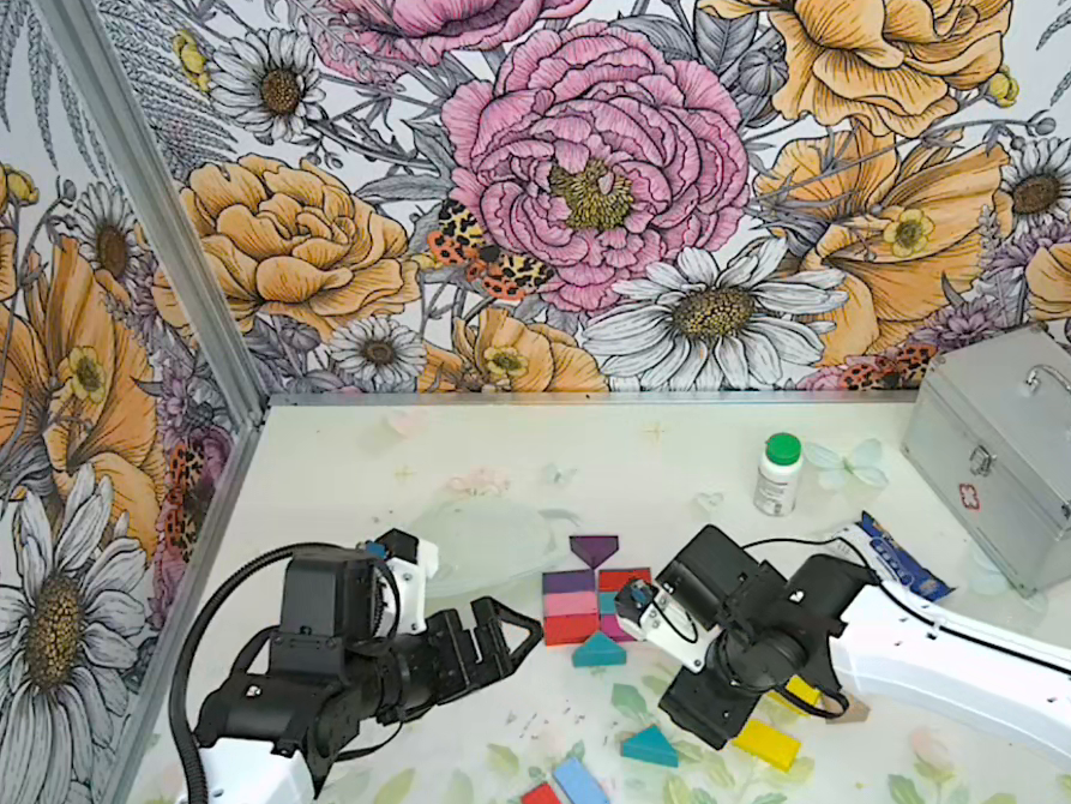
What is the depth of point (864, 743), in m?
0.924
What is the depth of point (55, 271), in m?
0.869
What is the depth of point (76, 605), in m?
0.900
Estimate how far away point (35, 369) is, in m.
0.840
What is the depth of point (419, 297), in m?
1.150
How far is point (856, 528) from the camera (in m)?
1.066
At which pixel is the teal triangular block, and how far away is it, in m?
(650, 744), 0.911 m
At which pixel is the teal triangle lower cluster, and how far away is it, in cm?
(597, 651), 97.5 cm
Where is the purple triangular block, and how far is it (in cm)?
(593, 549), 107.1 cm
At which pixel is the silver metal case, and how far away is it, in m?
(999, 432), 0.993 m
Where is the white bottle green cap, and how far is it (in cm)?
(774, 489), 107.7 cm
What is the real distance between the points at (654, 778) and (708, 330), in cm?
57.8
